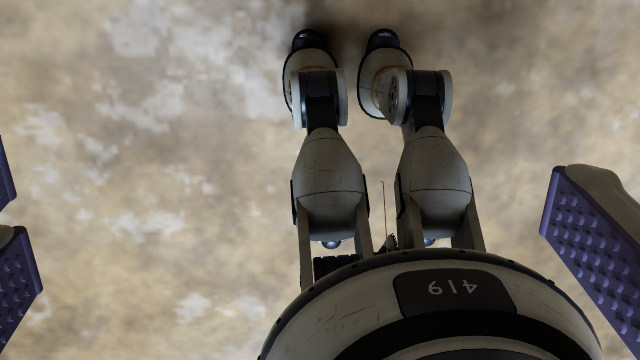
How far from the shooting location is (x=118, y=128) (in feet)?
4.416

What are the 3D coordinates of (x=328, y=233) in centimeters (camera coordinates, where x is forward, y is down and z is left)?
(80.2, 7.5, -1.2)

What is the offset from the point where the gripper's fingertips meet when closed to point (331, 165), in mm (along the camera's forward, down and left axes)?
(645, -25, -23)

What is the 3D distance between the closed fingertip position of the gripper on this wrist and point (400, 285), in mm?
360

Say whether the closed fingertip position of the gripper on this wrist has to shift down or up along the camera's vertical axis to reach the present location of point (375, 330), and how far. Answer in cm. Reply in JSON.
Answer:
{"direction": "down", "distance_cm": 11.1}

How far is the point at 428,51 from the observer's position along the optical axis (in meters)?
1.300

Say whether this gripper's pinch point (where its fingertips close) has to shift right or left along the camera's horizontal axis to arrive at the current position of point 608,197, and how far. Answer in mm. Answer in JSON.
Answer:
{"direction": "right", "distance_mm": 66}

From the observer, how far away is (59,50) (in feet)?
4.108

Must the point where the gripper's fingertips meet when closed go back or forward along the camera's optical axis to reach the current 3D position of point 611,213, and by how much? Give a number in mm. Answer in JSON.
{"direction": "back", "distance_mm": 20}

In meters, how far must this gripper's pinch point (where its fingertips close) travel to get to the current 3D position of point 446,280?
0.369

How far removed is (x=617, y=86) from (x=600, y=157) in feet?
0.621

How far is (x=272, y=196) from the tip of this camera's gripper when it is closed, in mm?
1329

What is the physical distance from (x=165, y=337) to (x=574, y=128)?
1253 millimetres

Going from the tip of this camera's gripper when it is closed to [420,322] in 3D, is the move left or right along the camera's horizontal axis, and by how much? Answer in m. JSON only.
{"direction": "right", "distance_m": 0.084}

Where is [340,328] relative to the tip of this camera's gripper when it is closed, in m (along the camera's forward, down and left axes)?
(0.329, 0.115, -0.024)

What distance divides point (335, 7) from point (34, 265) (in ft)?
3.874

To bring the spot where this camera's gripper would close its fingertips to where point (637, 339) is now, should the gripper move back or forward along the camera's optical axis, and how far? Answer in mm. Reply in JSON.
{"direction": "back", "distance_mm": 32}

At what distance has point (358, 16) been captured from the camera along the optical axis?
1.254m

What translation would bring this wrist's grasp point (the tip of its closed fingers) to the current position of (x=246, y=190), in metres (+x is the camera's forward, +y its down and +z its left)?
(1.311, 0.021, 0.179)

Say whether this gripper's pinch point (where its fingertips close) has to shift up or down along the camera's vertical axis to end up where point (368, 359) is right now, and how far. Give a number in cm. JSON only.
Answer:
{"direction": "down", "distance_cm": 13.0}
